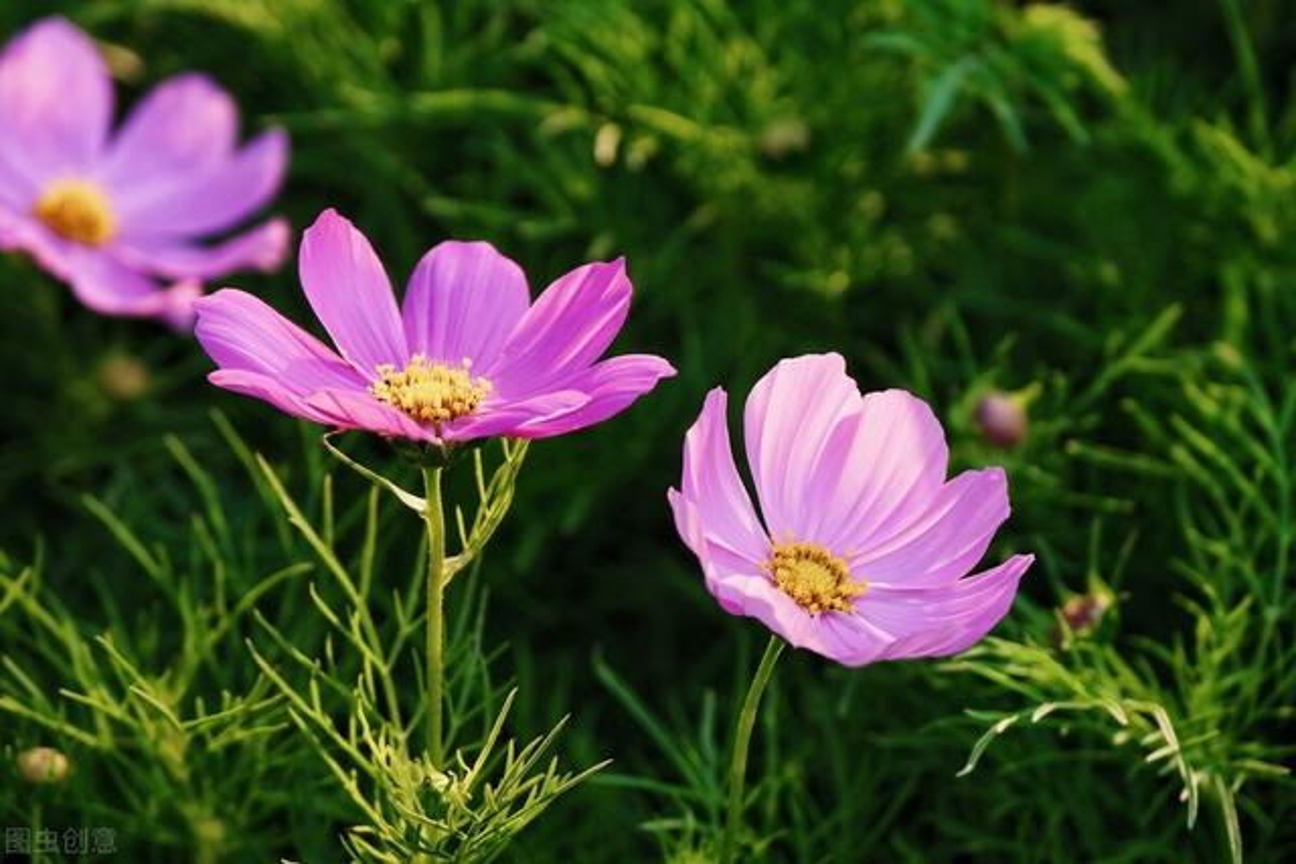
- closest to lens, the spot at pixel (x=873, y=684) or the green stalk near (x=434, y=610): the green stalk near (x=434, y=610)
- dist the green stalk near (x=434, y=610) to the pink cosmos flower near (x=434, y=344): 55 mm
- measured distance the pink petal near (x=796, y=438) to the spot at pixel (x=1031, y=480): 118 mm
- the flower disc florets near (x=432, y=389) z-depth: 385 mm
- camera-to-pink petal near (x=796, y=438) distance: 396 mm
